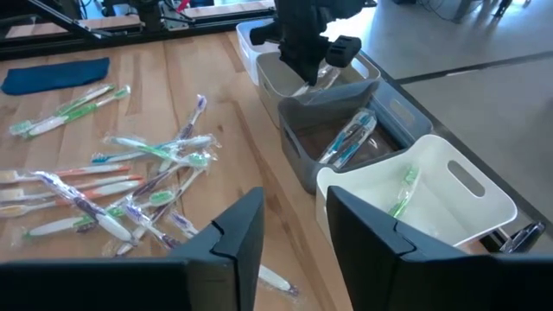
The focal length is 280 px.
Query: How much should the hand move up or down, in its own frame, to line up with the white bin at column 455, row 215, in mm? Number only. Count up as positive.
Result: -158
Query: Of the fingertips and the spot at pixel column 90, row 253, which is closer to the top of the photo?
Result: the fingertips
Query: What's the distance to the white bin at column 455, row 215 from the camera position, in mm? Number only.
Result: 379
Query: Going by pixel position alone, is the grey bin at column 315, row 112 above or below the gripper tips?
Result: above
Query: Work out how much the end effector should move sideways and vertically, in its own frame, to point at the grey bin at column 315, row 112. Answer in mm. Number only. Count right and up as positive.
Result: [57, -47]
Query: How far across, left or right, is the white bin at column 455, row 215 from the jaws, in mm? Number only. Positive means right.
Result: 235
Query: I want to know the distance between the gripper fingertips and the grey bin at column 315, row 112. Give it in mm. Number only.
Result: 374
